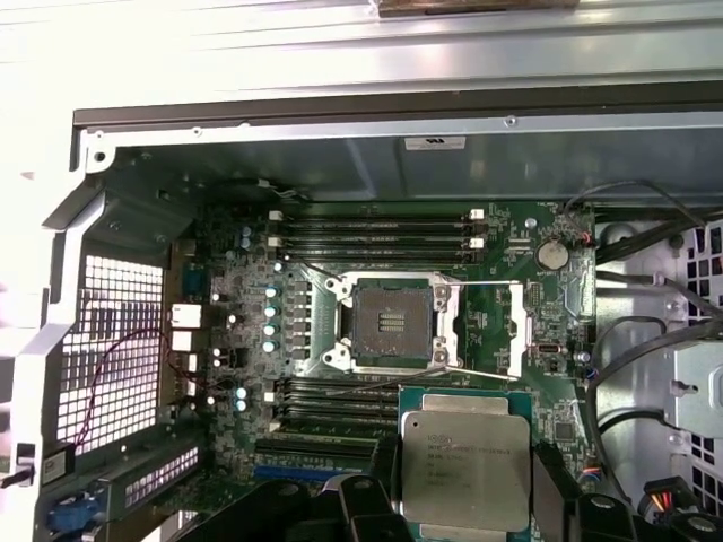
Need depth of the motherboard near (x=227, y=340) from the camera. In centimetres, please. About 33.6 cm from the camera.
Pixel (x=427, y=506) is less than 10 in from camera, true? yes
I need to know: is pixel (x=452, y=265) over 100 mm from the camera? yes
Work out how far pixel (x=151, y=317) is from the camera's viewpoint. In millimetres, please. The camera is 300 mm from pixel (x=151, y=317).
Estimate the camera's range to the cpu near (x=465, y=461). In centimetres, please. About 14.0 cm.
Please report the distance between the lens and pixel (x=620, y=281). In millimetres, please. 307 mm.
